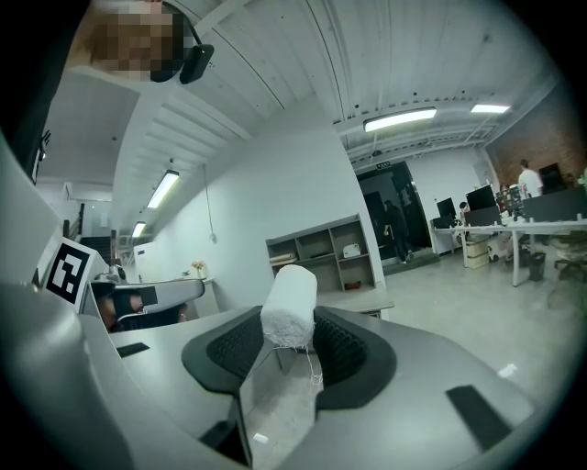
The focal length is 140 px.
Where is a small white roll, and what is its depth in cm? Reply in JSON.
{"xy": [289, 306], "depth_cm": 9.7}
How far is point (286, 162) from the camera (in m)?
1.341
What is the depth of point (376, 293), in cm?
83.9
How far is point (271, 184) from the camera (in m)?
1.416
